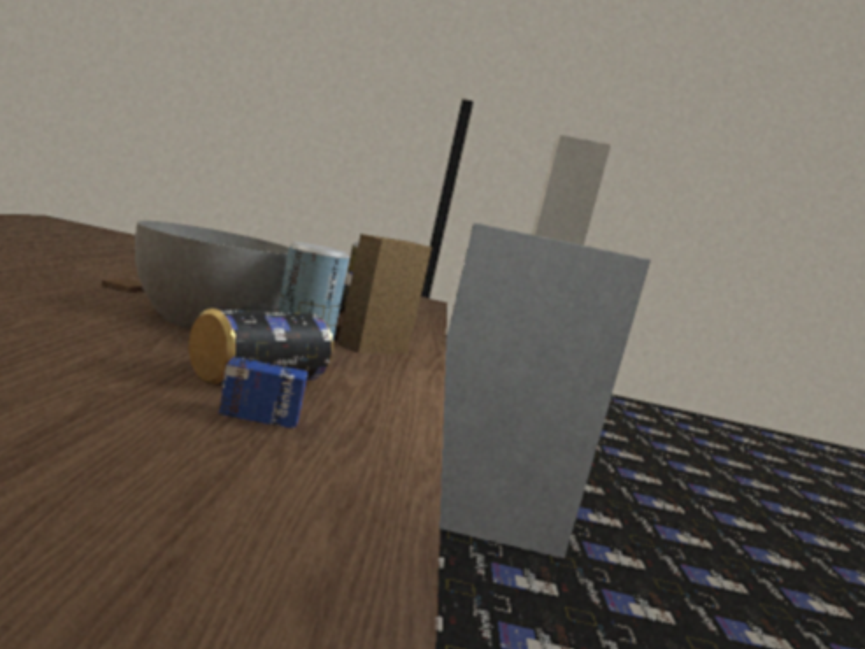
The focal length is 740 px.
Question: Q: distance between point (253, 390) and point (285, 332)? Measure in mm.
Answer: 107

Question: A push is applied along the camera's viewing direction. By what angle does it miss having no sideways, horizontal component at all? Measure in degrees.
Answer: 82

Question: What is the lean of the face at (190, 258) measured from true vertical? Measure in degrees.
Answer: 4

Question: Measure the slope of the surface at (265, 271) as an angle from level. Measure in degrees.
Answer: 86

